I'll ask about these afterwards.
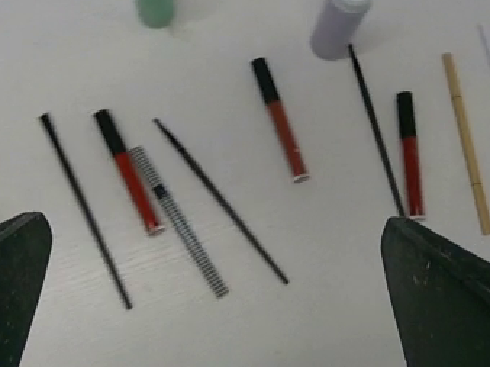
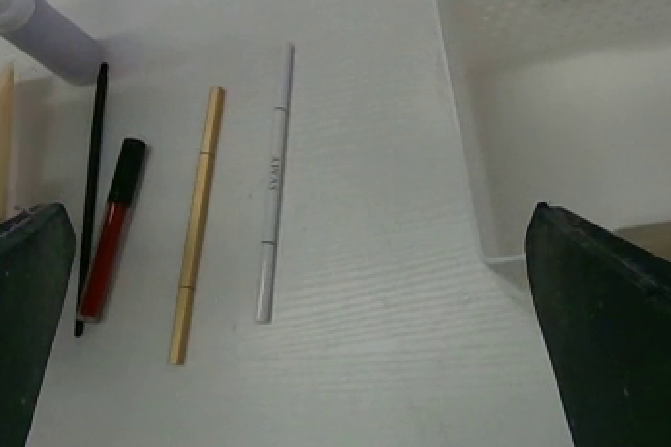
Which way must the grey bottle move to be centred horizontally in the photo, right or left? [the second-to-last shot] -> left
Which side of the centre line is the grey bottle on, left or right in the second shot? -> left
